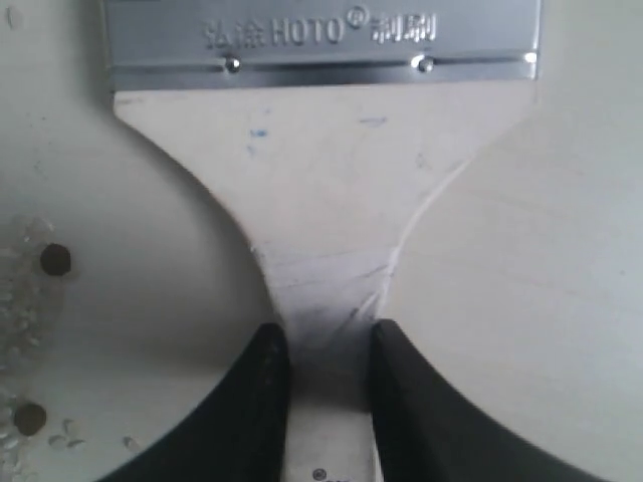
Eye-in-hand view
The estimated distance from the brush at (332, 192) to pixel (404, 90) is 0.03 meters.
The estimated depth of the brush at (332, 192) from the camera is 0.11 meters.
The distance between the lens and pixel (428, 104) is 0.11 meters.
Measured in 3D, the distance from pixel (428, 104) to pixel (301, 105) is 0.03 meters.
